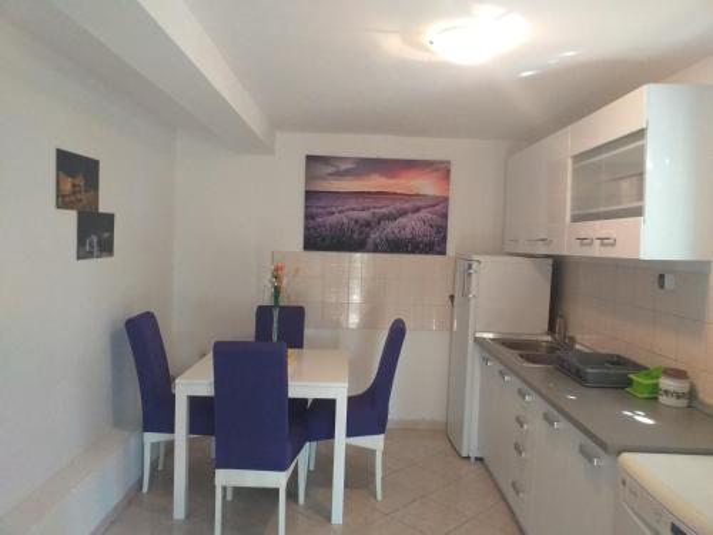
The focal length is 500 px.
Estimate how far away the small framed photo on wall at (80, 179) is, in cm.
242.4
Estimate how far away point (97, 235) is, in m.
2.619
